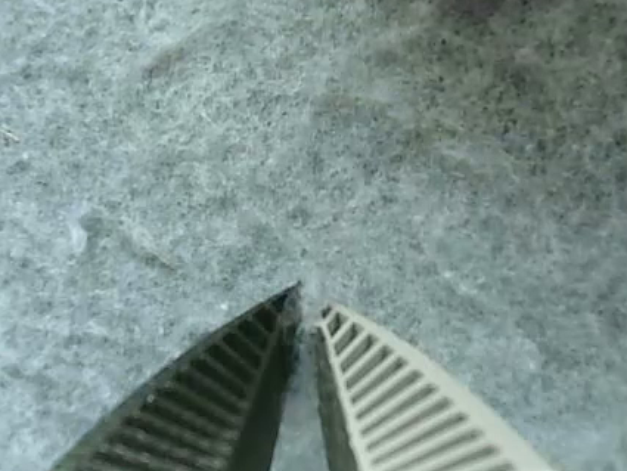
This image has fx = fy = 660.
> In this photo, does the surface at [191, 263] lie less than 100 mm from the point the shot was taken from? Answer yes or no.
no
> what is distance of the surface at [512, 19] to the camera
Report lengths in mm. Digits only.
134
> What's the camera depth reading for the surface at [149, 287] in mm? Digits only.
144
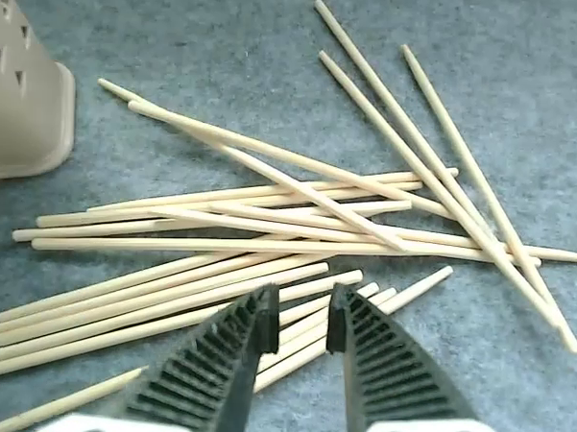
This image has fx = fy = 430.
> In this photo, does the surface at [553, 75] lie less than 120 mm from the point the shot was taken from? Answer yes or no.
no
> what is distance of the surface at [560, 166] to the camera
Report lengths in mm. Digits only.
234
> What's the camera depth reading for the surface at [380, 367] in mm? Digits only.
92
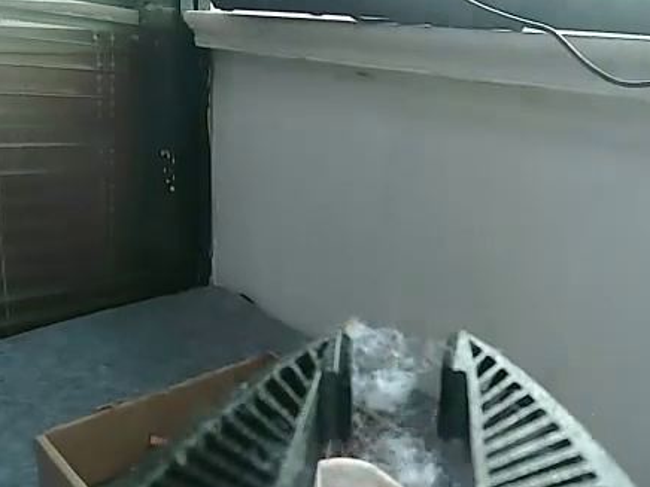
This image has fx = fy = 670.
> In this photo, does the surface at [456, 142] lie less than 200 mm from the point the shot was taken from? Answer yes or no.
no
> what is distance of the surface at [494, 55] to the camera
Report lengths in mm. Digits only.
391
> What's the camera depth reading for the surface at [485, 307] in mm? Digits only.
458
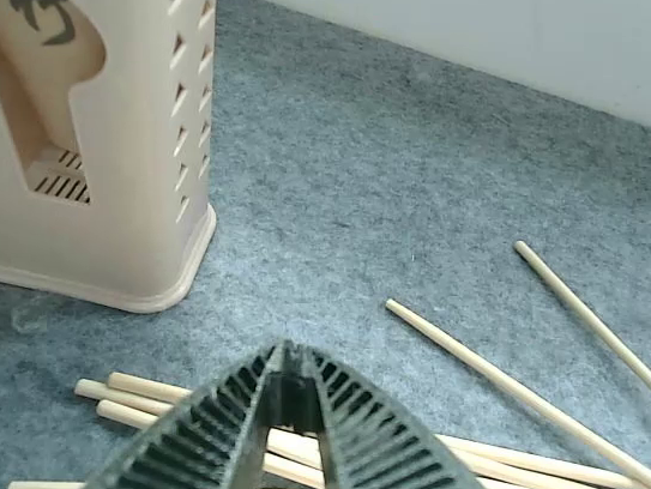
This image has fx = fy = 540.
> In this photo, does the surface at [248, 2] lie less than 840 mm from the point the shot was taken from? Answer yes or no.
yes
> what is distance of the surface at [163, 271] to the camera
Report lengths in mm. Digits only.
216
> What's the camera depth reading for the surface at [72, 76] in mm? Digits only.
161
